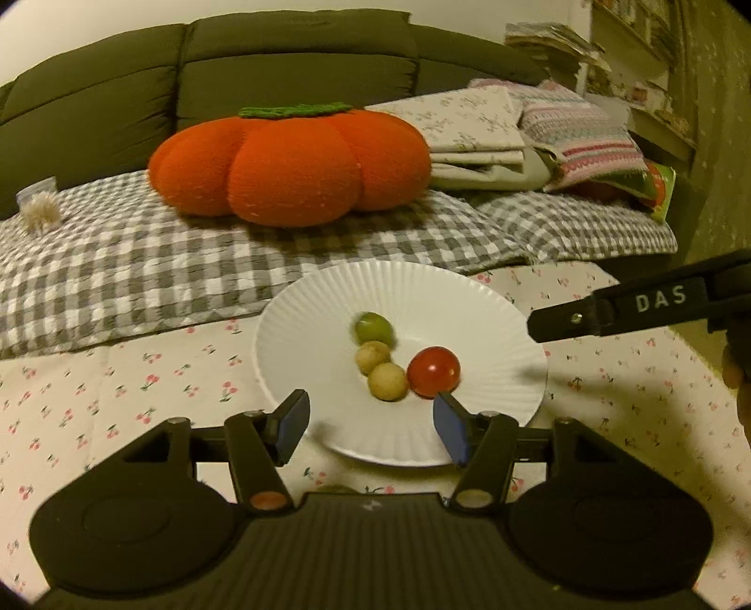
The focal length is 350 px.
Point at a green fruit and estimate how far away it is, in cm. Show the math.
Location: (373, 327)
Endpoints: (352, 327), (394, 332)
Span in pixels = √((394 − 352)² + (332 − 327)²) = 42 px
Actual span ≈ 3.2 cm
Distance = focal length × actual span ÷ span in pixels = 350 × 3.2 ÷ 42 = 26.7 cm
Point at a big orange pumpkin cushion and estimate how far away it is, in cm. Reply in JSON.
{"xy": [291, 164], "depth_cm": 28.3}
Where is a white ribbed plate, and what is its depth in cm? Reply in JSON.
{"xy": [423, 291], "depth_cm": 31.3}
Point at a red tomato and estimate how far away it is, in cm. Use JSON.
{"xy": [433, 372], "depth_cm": 23.0}
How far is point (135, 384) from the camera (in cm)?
23.3
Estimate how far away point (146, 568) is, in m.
0.036
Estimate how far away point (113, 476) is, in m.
0.055
